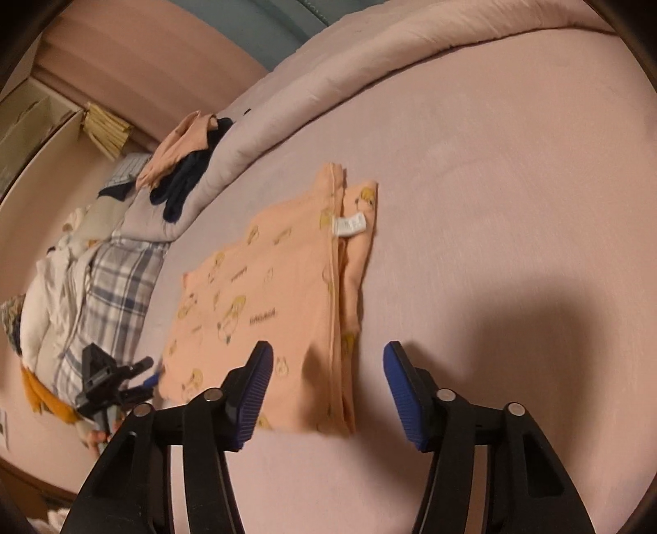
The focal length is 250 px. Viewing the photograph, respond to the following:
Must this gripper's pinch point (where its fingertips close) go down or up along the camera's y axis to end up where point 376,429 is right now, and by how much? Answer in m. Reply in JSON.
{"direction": "down", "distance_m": 0.041}

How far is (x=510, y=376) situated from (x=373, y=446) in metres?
0.08

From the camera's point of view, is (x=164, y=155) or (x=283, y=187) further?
(x=164, y=155)

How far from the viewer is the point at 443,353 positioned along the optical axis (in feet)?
0.38

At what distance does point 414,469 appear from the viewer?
9.4 cm

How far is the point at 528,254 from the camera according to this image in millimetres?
102

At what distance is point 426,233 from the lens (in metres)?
0.15

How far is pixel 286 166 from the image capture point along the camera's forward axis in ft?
1.17

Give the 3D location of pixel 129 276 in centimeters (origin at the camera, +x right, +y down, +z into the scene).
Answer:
(-65.5, -2.1, 65.1)

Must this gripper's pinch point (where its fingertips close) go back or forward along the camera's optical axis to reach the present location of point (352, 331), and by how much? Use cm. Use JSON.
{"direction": "forward", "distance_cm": 2.4}

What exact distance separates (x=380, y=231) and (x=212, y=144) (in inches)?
22.62

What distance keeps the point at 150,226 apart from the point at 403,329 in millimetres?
890

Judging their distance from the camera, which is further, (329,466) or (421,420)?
(329,466)

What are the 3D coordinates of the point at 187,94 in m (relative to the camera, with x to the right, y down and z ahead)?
(-0.715, -0.958, 0.875)

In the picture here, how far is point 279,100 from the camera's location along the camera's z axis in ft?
1.18

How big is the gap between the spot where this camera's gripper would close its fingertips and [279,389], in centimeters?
5.7

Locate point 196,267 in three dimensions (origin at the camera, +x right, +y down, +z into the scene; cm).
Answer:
(-25.6, -3.1, 44.6)

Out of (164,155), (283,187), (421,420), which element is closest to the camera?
(421,420)

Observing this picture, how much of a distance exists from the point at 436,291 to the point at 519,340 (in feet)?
0.18

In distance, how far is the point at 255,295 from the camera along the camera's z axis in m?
0.22

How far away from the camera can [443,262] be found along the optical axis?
136 mm

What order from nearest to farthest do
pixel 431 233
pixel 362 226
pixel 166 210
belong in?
pixel 431 233, pixel 362 226, pixel 166 210

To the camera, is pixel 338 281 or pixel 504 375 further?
pixel 338 281

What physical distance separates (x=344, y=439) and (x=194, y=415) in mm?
92

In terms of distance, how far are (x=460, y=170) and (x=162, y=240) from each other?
0.89 meters

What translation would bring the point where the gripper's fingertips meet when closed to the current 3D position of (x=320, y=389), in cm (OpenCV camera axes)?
(-0.6, 2.6, 1.1)

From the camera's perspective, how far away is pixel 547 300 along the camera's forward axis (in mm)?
88
